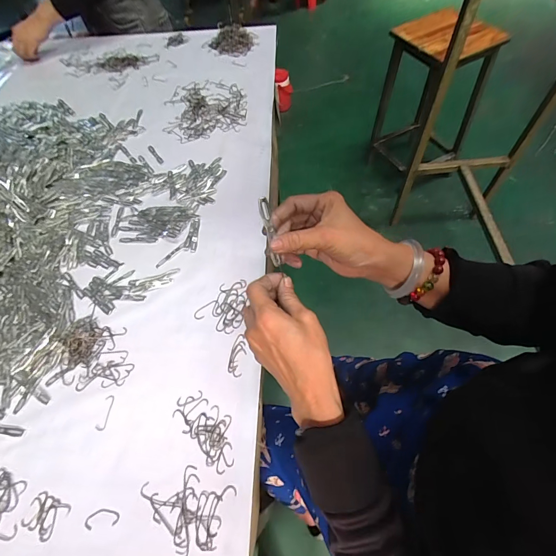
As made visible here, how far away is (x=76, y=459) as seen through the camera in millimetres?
409

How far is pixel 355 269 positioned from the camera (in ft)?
1.101

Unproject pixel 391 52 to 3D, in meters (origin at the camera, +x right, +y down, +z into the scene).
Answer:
(0.494, -0.980, 1.430)

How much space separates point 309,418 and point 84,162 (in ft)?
2.232

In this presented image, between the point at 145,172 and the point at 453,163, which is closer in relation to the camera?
the point at 145,172

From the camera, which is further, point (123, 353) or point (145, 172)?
point (145, 172)

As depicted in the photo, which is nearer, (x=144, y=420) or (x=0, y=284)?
(x=144, y=420)

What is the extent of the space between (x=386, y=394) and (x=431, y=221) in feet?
4.071

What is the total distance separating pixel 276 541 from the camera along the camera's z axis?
95.7 centimetres

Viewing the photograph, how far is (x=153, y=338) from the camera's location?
483 millimetres

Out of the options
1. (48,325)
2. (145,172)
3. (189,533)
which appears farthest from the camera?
(145,172)

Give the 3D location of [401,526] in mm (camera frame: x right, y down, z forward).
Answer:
(95, 192, 254)

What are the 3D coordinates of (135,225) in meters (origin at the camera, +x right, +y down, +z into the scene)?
(-0.256, -0.095, 0.591)

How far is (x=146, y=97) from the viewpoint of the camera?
0.781 m

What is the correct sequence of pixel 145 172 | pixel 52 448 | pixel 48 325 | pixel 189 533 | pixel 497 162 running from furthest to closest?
pixel 497 162 → pixel 145 172 → pixel 48 325 → pixel 52 448 → pixel 189 533

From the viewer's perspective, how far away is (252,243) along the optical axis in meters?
0.558

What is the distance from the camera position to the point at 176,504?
377mm

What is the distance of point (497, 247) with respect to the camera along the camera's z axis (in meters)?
1.088

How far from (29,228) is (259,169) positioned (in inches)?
16.78

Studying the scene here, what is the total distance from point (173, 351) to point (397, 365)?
40.7 centimetres

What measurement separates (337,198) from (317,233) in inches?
1.73

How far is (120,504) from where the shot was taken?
0.382 m

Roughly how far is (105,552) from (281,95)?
2028 mm
